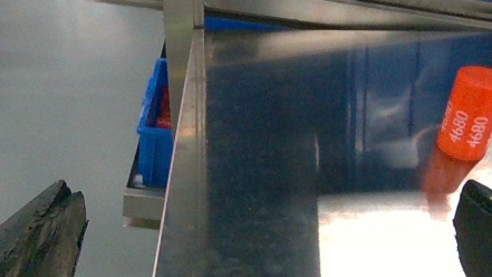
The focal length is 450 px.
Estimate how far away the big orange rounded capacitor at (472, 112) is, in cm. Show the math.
Actual size ≈ 9.2 cm
Opposite edges: (458, 157), (488, 68)
Size in the image = √((488 − 458)² + (157 − 68)²) = 94 px
Distance = focal length × actual size ÷ size in the image = 450 × 9.2 ÷ 94 = 44.0 cm
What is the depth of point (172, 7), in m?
0.722
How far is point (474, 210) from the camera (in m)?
0.093
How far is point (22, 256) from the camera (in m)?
0.075
